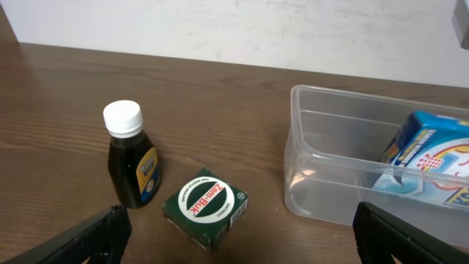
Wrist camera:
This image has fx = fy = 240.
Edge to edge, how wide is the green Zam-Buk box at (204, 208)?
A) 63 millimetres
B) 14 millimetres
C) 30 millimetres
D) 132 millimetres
A) 63 millimetres
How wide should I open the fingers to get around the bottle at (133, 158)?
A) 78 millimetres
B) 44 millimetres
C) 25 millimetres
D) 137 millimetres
B) 44 millimetres
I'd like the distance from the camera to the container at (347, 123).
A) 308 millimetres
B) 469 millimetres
A) 308 millimetres
